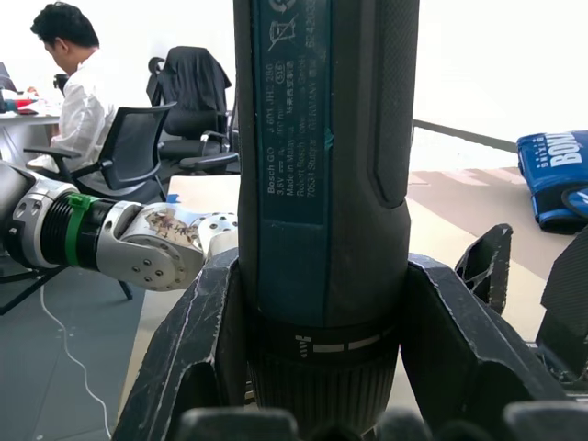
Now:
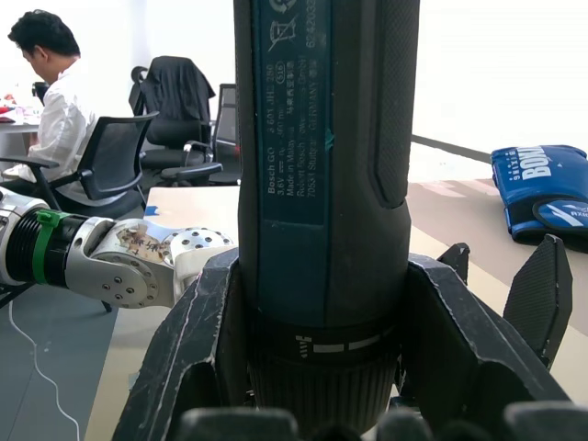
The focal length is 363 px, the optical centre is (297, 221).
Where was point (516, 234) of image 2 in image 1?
[544, 223]
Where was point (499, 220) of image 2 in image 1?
[526, 208]
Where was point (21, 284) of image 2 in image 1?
[54, 267]
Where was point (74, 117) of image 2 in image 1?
[94, 107]
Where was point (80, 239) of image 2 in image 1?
[110, 222]
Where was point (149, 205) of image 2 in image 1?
[170, 193]
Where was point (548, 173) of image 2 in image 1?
[578, 159]
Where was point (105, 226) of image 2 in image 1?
[133, 210]
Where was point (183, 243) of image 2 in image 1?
[211, 227]
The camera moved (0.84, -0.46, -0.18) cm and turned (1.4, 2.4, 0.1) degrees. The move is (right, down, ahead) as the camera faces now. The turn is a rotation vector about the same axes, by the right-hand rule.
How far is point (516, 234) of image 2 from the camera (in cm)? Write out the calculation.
Same point in image 1: (544, 223)
Lens distortion: small
Corrected for the turn = (544, 223) rotated by (-1.4, -2.4, -0.1) degrees = (522, 231)
Parallax in x = 522 - 516 = 6 px, too small to triangulate
Depth ≈ 50.3 cm
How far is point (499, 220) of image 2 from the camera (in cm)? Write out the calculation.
Same point in image 1: (526, 208)
Lens distortion: small
Corrected for the turn = (526, 208) rotated by (-1.4, -2.4, -0.1) degrees = (505, 217)
Parallax in x = 505 - 499 = 6 px, too small to triangulate
Depth ≈ 58.9 cm
